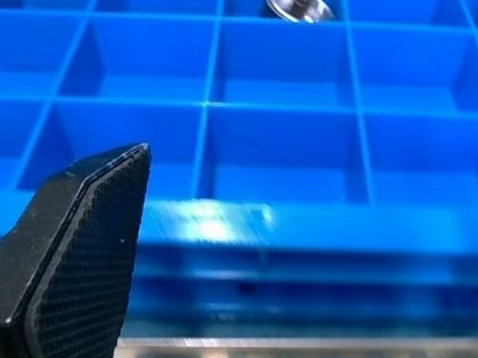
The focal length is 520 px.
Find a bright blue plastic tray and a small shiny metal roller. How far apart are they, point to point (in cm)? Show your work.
Bright blue plastic tray: at (332, 182), depth ~ 20.3 cm
Small shiny metal roller: at (296, 4), depth ~ 24.6 cm
Offset in the image plane ~ 7.9 cm
Depth offset = 24.6 - 20.3 = 4.3 cm
Total distance = sqrt(offset in the image plane**2 + depth offset**2) = sqrt(7.9**2 + 4.3**2) = 9.0 cm
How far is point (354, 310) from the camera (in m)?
0.16
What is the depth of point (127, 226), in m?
0.09
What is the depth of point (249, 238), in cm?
13.2
